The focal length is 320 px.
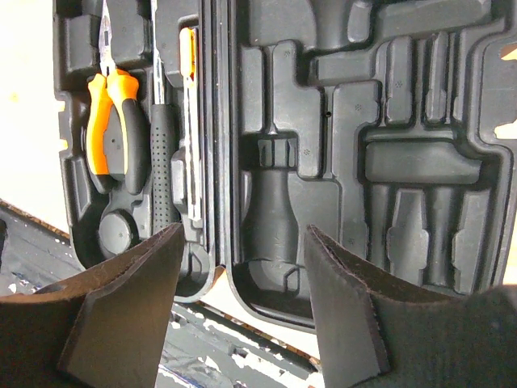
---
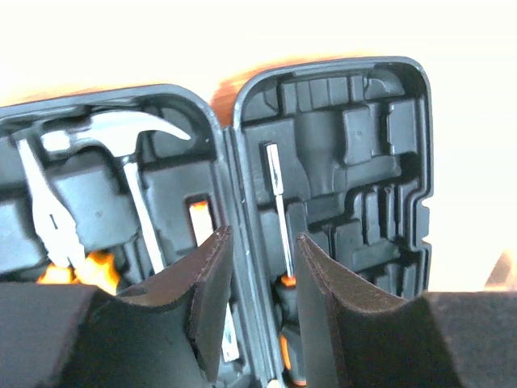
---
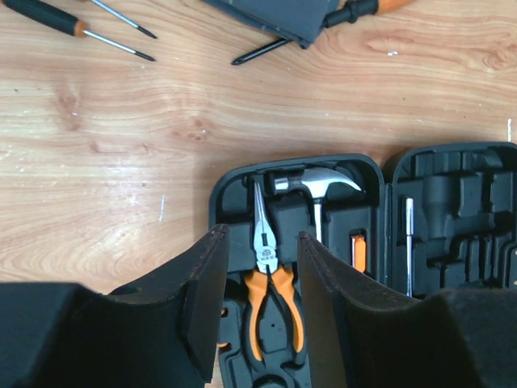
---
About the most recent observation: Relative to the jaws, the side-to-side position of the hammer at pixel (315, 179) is 4.0 cm right.
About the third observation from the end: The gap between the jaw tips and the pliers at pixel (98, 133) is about 16.9 cm.
